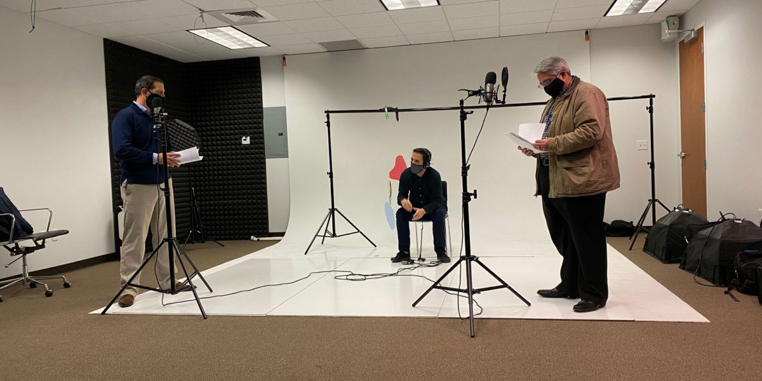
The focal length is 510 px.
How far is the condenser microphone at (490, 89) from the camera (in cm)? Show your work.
Opposite edges: (490, 71), (489, 103)
Actual size across the line of sight ≈ 19.9 cm
Size in pixels = √((490 - 489)² + (103 - 71)²) = 32 px
Depth = focal length × actual size / size in pixels = 510 × 19.9 / 32 = 317.2 cm
